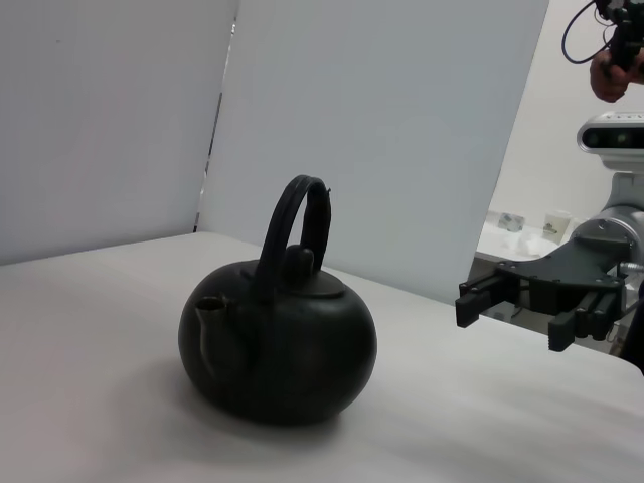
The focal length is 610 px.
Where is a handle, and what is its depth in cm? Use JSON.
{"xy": [303, 186], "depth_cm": 38.4}
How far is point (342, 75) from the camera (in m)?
0.82
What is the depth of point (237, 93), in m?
0.88
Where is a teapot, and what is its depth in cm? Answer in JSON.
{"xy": [278, 344], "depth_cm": 36.2}
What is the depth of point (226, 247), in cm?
85.7
